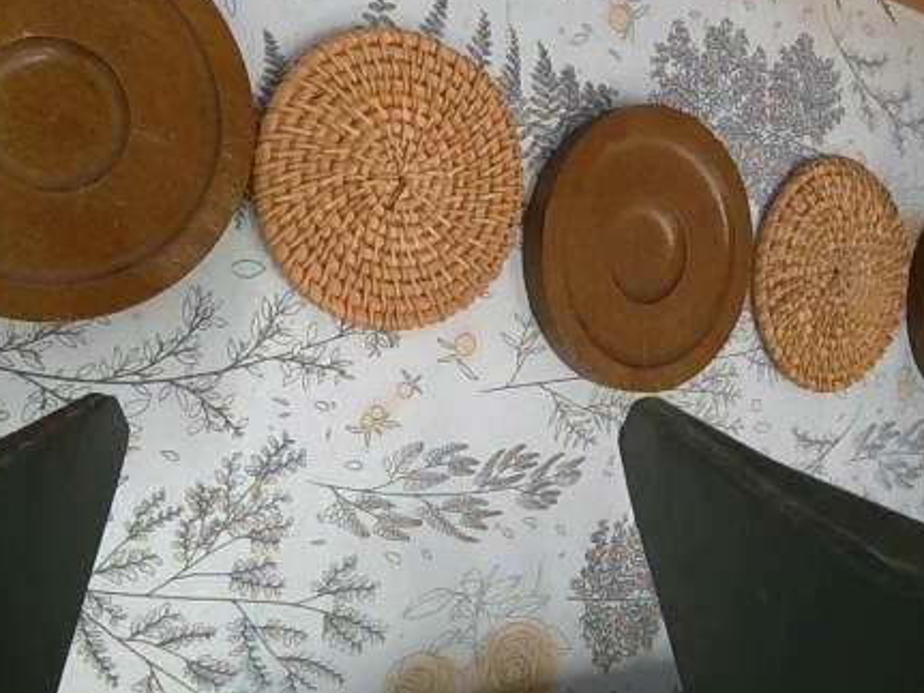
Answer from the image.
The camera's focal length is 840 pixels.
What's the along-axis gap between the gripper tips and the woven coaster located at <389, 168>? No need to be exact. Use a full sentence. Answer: The gripper's remaining advance to be level with the woven coaster located at <389, 168> is 12 centimetres.
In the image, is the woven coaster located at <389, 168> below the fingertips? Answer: No.
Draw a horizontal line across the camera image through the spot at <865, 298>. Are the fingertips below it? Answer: Yes.
